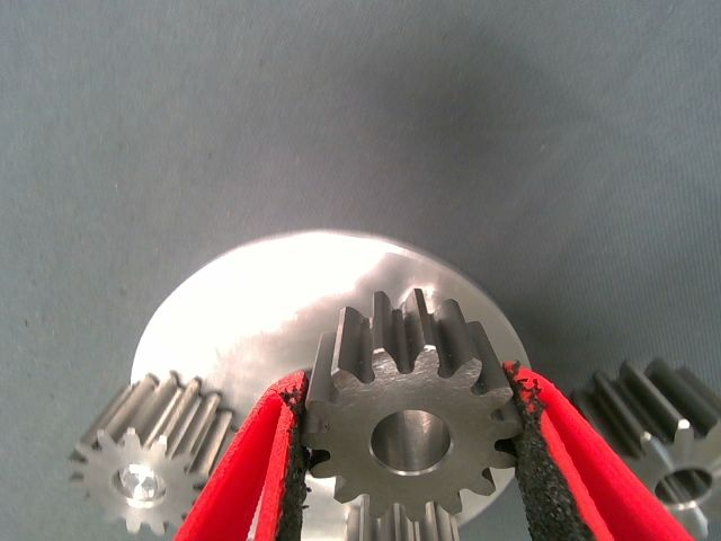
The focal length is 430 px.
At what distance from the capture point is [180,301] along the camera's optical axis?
0.432 feet

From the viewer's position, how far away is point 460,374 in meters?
0.075

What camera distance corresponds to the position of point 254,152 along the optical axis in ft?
0.394

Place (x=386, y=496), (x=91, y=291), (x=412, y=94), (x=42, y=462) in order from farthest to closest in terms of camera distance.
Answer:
(x=42, y=462) → (x=91, y=291) → (x=412, y=94) → (x=386, y=496)

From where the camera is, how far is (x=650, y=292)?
0.448 ft

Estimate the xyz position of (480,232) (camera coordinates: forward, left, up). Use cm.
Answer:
(12.9, -3.4, 0.9)

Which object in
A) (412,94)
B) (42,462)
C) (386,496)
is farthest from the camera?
(42,462)

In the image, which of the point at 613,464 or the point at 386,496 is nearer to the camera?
the point at 613,464

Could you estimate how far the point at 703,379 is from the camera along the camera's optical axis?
15.0cm

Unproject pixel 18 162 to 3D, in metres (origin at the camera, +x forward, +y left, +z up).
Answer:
(0.122, 0.100, 0.029)

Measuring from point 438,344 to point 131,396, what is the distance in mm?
101

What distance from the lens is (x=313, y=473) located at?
0.275 ft

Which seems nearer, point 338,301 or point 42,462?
point 338,301

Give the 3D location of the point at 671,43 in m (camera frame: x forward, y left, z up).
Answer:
(0.109, -0.078, 0.056)

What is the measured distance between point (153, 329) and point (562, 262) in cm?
12.9

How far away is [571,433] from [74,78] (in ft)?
0.464

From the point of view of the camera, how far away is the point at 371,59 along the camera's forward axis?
0.364 feet

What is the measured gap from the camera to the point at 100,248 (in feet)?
0.432

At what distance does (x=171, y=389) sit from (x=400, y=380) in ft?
0.308

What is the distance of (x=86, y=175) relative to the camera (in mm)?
123

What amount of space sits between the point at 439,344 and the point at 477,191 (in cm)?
5.7
